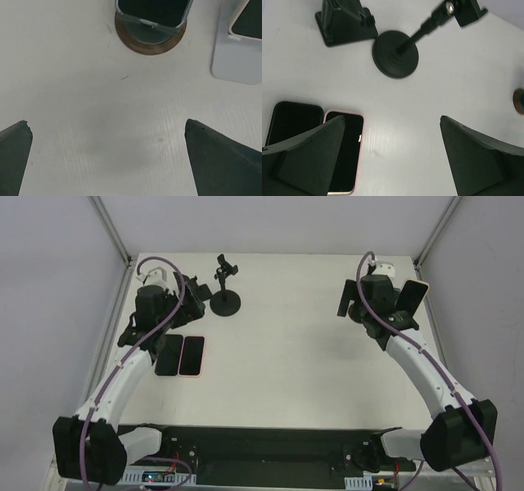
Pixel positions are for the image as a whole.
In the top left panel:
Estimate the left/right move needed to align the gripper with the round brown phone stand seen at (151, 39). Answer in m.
That's 0.054 m right.
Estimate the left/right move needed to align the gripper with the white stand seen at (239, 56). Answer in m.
That's 0.166 m right.
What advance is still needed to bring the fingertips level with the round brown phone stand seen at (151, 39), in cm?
The round brown phone stand seen at (151, 39) is 18.7 cm ahead.
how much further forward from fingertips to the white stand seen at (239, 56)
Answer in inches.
Around 6.7 in to go.
